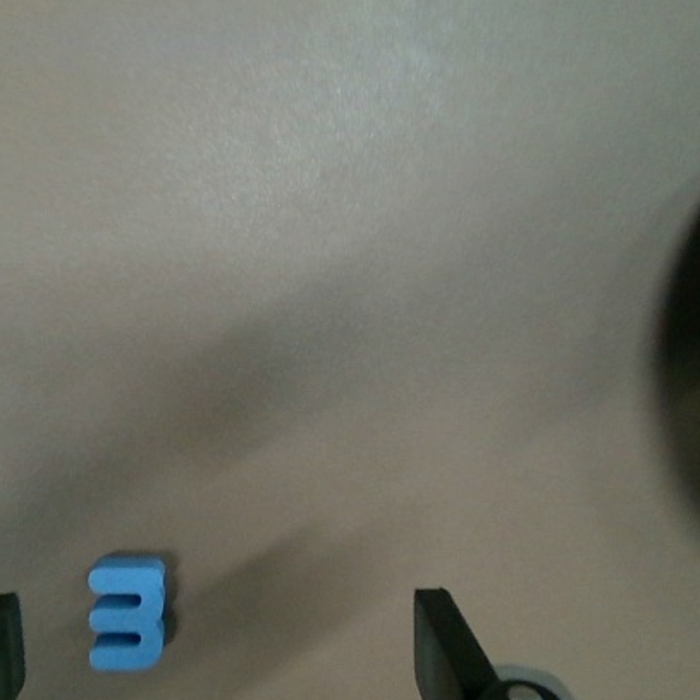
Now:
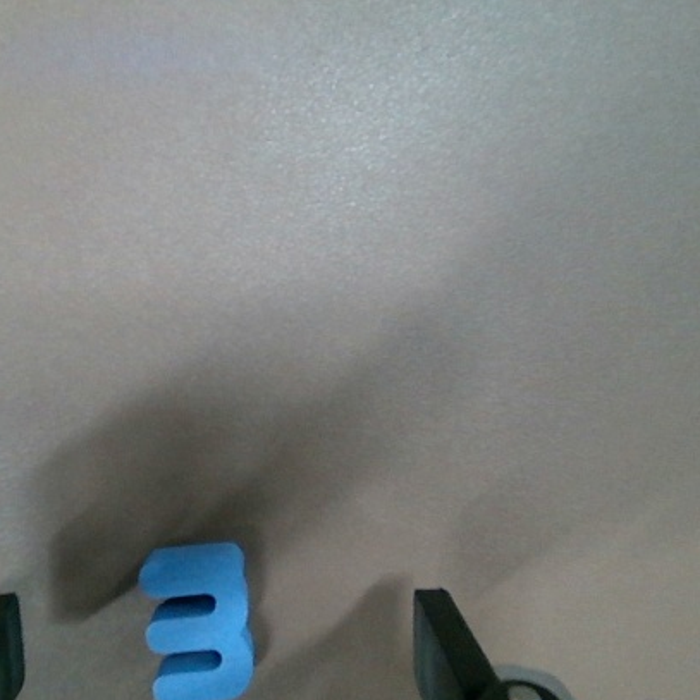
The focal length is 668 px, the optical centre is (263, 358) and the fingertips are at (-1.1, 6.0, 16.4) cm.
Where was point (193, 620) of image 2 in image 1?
[123, 611]
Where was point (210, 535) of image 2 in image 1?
[143, 553]
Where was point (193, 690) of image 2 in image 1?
[118, 659]
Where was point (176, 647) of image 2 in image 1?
[108, 629]
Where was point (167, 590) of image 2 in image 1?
[107, 588]
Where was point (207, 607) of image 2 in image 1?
[134, 603]
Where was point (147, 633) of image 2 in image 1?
[89, 617]
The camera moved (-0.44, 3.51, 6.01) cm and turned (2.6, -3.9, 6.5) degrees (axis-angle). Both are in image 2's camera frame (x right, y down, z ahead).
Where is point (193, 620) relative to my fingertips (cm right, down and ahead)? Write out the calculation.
Same point in image 1: (123, 611)
Lens distortion: small
With the camera's turn undone = (123, 611) rotated by (-2.6, 3.9, -6.5) degrees = (199, 655)
Parallax in y = 655 - 620 = 35 px
Pixels from centre = 655 - 358 = 297 px
Depth = (focal length · move down - pixels from centre · move ahead) / parallax = (668 · 3.51 - 297 · 6.01) / 35 = (2344.68 - 1784.97) / 35 = 559.71 / 35 = 16.0 cm
Right of the camera = (x - centre x) · depth / focal length = (193 - 263) · 16.0 / 668 = -1.7 cm
Down from the camera = (y - centre y) · depth / focal length = (620 - 358) · 16.0 / 668 = 6.3 cm
From the fingertips = (right, down, depth) - fingertips = (-1.7, 6.3, 16.0) - (-1.1, 6.0, 16.4) = (-0.6, 0.3, -0.4) cm
Would the fingertips close on that exact spot? yes
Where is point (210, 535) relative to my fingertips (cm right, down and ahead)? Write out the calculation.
Same point in image 1: (143, 553)
Lens distortion: small
With the camera's turn undone = (143, 553) rotated by (-2.6, 3.9, -6.5) degrees = (213, 594)
Parallax in y = 594 - 535 = 59 px
Pixels from centre = 594 - 358 = 236 px
Depth = (focal length · move down - pixels from centre · move ahead) / parallax = (668 · 3.51 - 236 · 6.01) / 59 = (2344.68 - 1418.36) / 59 = 926.32 / 59 = 15.7 cm
Right of the camera = (x - centre x) · depth / focal length = (210 - 263) · 15.7 / 668 = -1.2 cm
Down from the camera = (y - centre y) · depth / focal length = (535 - 358) · 15.7 / 668 = 4.2 cm
From the fingertips = (right, down, depth) - fingertips = (-1.2, 4.2, 15.7) - (-1.1, 6.0, 16.4) = (-0.1, -1.8, -0.7) cm
Would the fingertips close on that exact spot? no
